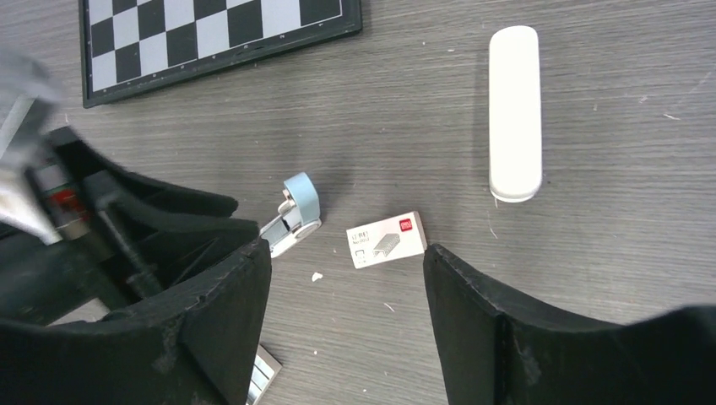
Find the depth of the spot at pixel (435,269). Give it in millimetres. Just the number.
128
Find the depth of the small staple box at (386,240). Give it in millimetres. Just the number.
264
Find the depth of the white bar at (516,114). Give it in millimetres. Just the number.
207
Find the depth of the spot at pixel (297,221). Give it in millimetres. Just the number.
283
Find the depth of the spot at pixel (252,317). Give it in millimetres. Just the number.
122
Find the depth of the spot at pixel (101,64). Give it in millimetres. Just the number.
374
